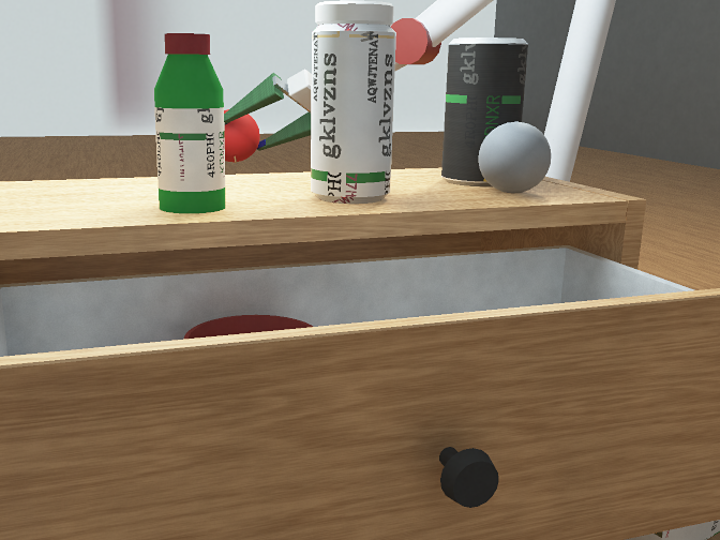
Along the optical axis, what's the offset from the bottle near (190, 128) to the spot at (461, 171)?
=> About 16.0 cm.
Along the optical axis, what's the offset from the jar near (353, 101) to the can near (479, 100)?
=> About 9.9 cm.
Along the optical axis, what's the offset from the spot at (57, 451) to the spot at (250, 302)?
=> About 24.5 cm.
Could you estimate how far the ball near (514, 158) is from the camera?
=> About 58.8 cm.
From this vantage point, how far off is the spot at (418, 195)?
=> About 60.0 cm.
How far back from the lens is the spot at (358, 385)?
=> About 35.1 cm.
